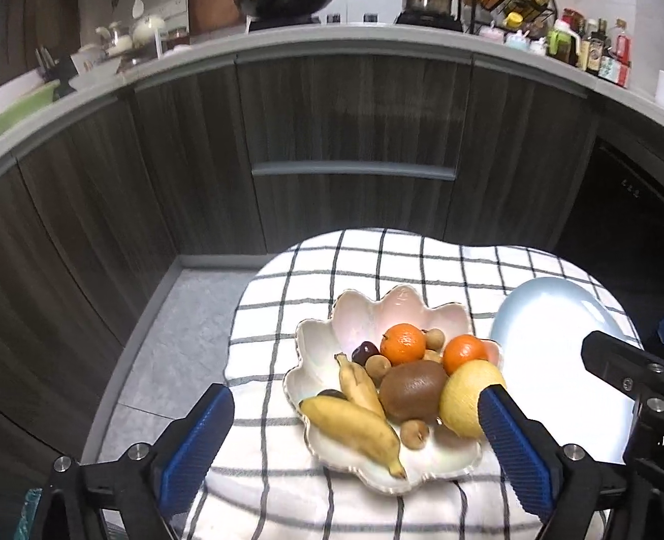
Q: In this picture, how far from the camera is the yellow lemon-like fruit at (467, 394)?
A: 20.0 centimeters
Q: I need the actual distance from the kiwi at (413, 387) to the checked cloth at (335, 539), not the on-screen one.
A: 15.0 centimeters
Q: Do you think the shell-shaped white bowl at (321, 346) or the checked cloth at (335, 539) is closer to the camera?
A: the checked cloth
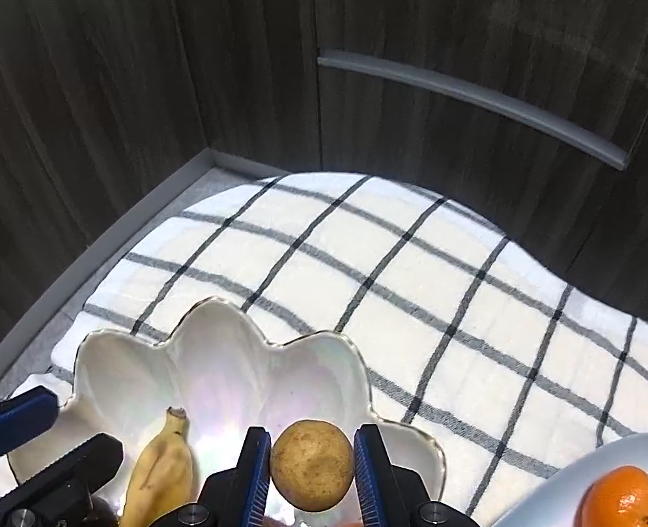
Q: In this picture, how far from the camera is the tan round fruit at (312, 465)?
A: 10.2 centimeters
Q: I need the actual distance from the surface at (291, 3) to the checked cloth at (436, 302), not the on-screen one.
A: 68.0 centimeters
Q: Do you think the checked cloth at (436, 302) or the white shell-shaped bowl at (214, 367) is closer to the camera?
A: the white shell-shaped bowl
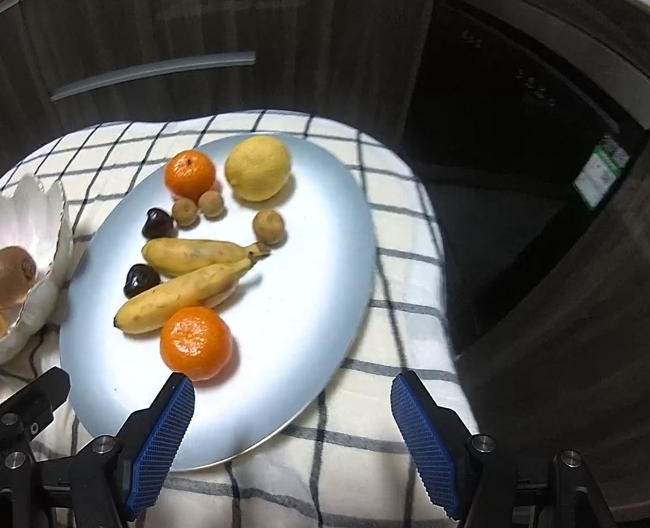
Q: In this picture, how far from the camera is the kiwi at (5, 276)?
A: 17.1 centimeters
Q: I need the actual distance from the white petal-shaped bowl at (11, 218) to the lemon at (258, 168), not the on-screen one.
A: 27.0 centimeters
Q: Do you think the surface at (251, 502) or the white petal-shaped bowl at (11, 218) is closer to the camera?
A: the surface at (251, 502)
